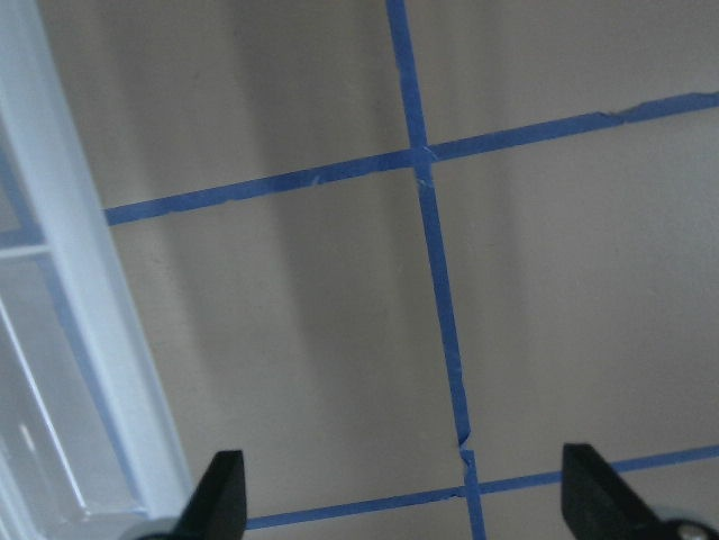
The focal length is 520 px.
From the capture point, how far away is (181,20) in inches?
10.98

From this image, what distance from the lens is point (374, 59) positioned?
28.5 cm

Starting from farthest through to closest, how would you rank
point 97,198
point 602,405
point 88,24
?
1. point 602,405
2. point 97,198
3. point 88,24

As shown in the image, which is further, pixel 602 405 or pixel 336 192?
pixel 602 405

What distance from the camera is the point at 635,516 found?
0.109 m

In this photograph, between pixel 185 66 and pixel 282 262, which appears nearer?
pixel 185 66

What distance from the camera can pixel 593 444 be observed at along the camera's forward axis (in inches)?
14.36

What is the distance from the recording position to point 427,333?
33.7 cm

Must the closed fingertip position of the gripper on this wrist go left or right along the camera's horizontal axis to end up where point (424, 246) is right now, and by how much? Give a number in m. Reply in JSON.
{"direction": "right", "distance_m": 0.026}

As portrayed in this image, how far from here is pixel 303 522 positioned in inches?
15.18

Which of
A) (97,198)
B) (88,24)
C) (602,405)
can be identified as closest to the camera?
(88,24)

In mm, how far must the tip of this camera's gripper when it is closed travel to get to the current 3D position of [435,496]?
246

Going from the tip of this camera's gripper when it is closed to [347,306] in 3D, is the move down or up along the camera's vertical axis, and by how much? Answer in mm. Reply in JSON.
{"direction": "up", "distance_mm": 34}

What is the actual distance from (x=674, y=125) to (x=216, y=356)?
0.310m

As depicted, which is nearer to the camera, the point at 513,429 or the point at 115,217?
the point at 115,217

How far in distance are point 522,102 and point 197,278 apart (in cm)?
21.9

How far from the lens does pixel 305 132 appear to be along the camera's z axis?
297 millimetres

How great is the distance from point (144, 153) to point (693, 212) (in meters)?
0.326

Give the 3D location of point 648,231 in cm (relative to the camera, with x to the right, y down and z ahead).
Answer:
(17.4, -2.4, 31.6)

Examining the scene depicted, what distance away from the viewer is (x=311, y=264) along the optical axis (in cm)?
32.3

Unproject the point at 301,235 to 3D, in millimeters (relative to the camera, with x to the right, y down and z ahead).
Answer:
(-37, -21, 317)

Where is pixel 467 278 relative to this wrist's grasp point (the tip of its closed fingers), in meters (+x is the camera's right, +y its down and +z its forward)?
(0.054, -0.052, 0.165)

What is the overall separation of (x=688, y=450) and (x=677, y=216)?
0.173 metres

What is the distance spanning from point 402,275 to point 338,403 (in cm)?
10.0

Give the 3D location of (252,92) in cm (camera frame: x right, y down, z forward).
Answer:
(-6.1, -9.8, 29.1)

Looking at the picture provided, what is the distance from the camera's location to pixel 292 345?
0.340m

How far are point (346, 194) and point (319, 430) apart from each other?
165mm
